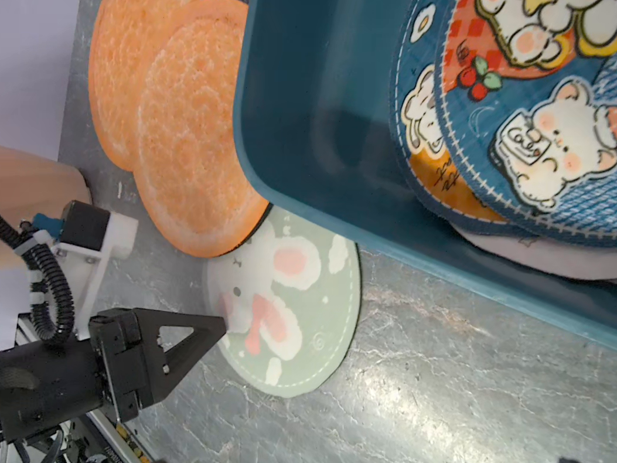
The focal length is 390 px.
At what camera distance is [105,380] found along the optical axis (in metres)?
0.29

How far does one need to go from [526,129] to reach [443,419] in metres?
0.17

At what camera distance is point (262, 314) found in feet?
1.10

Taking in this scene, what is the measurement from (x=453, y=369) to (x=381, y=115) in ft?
0.53

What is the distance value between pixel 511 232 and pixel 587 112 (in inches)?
2.38

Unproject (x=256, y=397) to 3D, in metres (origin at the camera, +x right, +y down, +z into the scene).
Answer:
(-0.043, 0.135, 0.340)

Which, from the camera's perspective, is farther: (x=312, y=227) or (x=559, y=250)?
(x=312, y=227)

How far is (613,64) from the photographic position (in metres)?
0.17

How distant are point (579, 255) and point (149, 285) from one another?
403 millimetres

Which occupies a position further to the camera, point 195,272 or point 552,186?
point 195,272

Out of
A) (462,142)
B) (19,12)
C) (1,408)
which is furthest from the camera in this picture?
(19,12)

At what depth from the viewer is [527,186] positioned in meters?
0.19

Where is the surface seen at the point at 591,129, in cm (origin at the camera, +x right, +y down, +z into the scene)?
(13.1, -4.4, 17.1)

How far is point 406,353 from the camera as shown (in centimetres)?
25.3

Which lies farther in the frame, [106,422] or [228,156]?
[106,422]

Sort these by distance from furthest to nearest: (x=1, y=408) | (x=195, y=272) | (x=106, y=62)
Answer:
(x=106, y=62), (x=195, y=272), (x=1, y=408)

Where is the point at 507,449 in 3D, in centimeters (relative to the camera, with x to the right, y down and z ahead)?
(11.8, 12.1, 21.2)

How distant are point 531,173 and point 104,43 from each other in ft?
1.56

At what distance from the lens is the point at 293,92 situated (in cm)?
28.0

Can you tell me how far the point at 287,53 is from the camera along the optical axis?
0.27m

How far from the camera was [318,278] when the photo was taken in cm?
30.0

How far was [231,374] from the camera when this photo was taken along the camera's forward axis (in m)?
0.36

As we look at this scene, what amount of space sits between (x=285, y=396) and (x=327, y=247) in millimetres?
122
